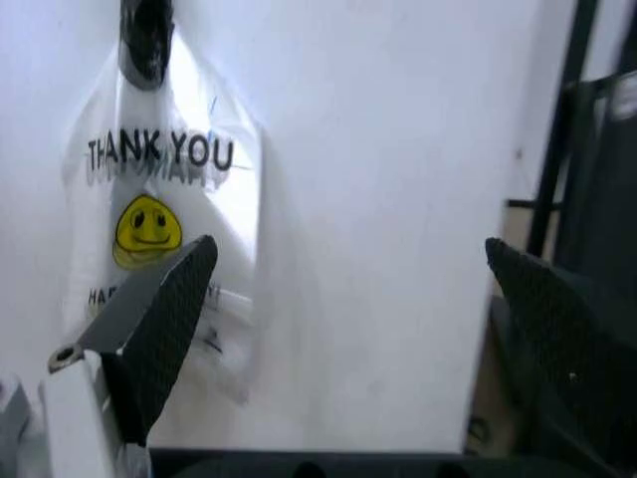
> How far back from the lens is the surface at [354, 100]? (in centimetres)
44.3 cm
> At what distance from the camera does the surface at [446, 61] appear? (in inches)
17.2 in
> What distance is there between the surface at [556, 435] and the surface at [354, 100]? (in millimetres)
488 mm
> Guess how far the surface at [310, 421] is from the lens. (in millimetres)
549 mm
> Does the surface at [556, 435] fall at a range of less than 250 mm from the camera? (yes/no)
no
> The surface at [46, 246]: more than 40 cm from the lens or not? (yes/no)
yes
